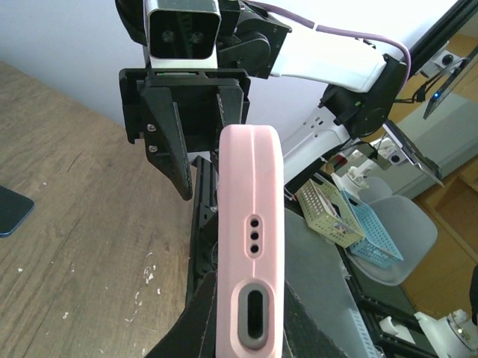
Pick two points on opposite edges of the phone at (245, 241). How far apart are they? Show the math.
True span ≈ 1.4 cm
Opposite edges: (218, 241), (284, 241)
Span in the image = 284 - 218 = 66 px
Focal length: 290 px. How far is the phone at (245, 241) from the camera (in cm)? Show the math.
Depth = focal length × true span / span in the image = 290 × 1.4 / 66 = 6.2 cm
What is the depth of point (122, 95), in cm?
21.8
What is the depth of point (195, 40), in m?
0.187
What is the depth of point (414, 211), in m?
1.217
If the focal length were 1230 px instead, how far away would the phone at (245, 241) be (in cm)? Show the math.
Depth = focal length × true span / span in the image = 1230 × 1.4 / 66 = 26.1 cm
